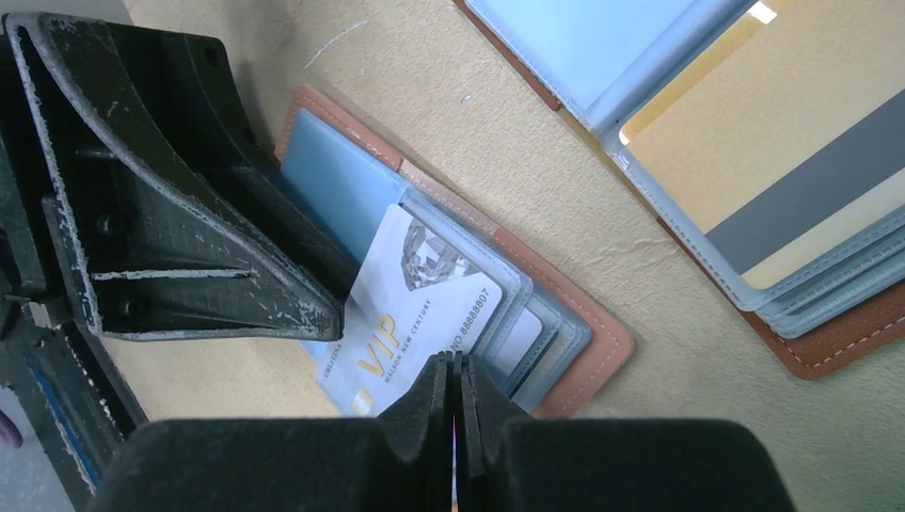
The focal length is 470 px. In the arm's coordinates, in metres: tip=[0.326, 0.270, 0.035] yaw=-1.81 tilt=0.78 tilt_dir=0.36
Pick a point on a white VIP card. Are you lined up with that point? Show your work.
White VIP card: at (423, 303)
Spot straight below the gripper: (462, 339)
Offset right in the picture ≈ -0.016 m
Offset up in the picture ≈ 0.010 m
Picture right, in the arm's axes = (cos(yaw), sin(yaw)) = (cos(-1.81), sin(-1.81)) = (-0.237, -0.972)
Picture up, in the arm's axes = (-sin(yaw), cos(yaw)) = (0.972, -0.237)
Move = offset right × picture right + offset up × picture up = -0.016 × (-0.237, -0.972) + 0.010 × (0.972, -0.237) = (0.014, 0.013) m
Target = tip + move = (0.326, 0.270) + (0.014, 0.013) = (0.340, 0.283) m
Distance to move = √(0.014² + 0.013²) = 0.019 m
Lined up (within 0.02 m)? 0.019 < 0.02, so yes
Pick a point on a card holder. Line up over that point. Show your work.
Card holder: at (601, 354)
Spot straight below the gripper: (462, 339)
Offset right in the picture ≈ 0.041 m
Offset up in the picture ≈ -0.004 m
Picture right, in the arm's axes = (cos(yaw), sin(yaw)) = (cos(-1.81), sin(-1.81)) = (-0.237, -0.972)
Picture up, in the arm's axes = (-sin(yaw), cos(yaw)) = (0.972, -0.237)
Move = offset right × picture right + offset up × picture up = 0.041 × (-0.237, -0.972) + (-0.004) × (0.972, -0.237) = (-0.014, -0.039) m
Target = tip + move = (0.326, 0.270) + (-0.014, -0.039) = (0.312, 0.231) m
Distance to move = √((-0.014)² + (-0.039)²) = 0.041 m
Lined up to begin with (within 0.02 m)? 0.041 ≥ 0.02, so no
